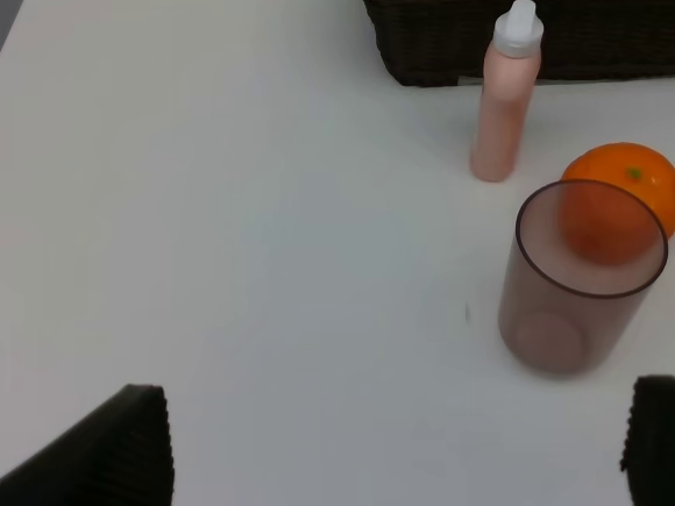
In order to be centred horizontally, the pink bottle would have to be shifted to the left.
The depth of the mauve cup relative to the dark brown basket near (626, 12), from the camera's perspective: closer.
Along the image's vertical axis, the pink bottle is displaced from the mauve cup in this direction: up.
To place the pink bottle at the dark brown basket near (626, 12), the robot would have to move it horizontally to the right in the image.
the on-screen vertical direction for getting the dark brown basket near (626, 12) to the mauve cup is down
